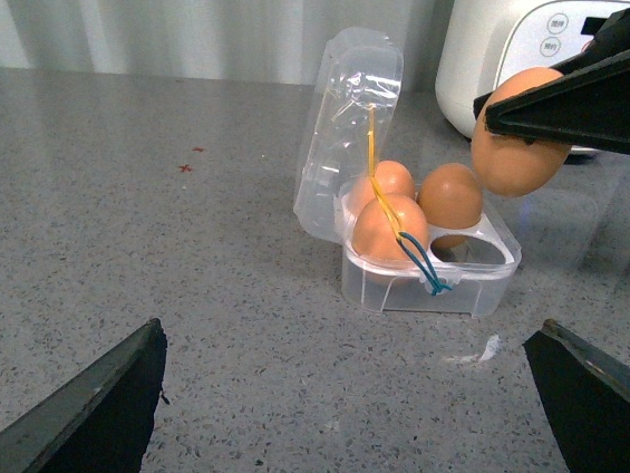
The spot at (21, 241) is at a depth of 29.3 cm.
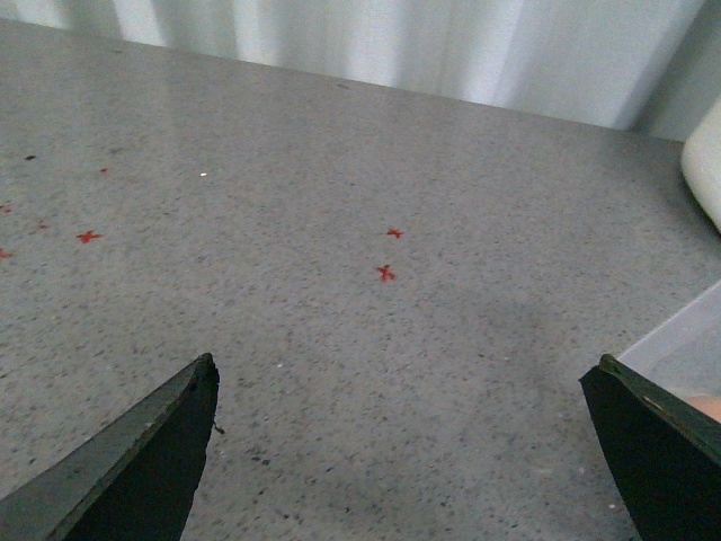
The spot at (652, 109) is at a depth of 53.7 cm.
